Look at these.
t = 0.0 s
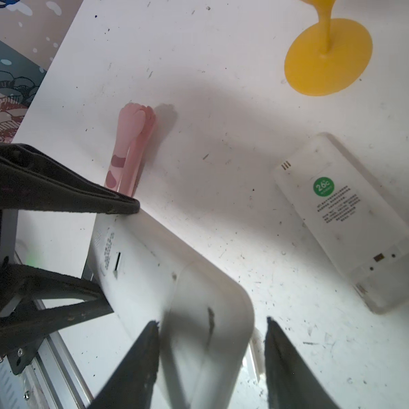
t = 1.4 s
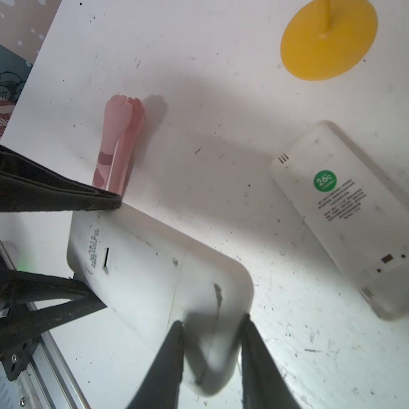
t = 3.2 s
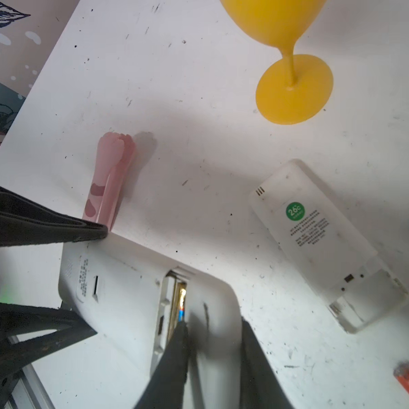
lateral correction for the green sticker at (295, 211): right
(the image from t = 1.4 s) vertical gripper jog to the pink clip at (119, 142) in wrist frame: 2.8 cm up
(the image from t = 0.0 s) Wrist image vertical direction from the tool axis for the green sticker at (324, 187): up
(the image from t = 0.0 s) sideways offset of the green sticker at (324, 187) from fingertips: 8.9 cm right
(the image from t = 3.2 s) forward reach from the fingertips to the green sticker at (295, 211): 10.5 cm
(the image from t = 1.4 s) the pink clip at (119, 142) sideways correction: 10.0 cm left
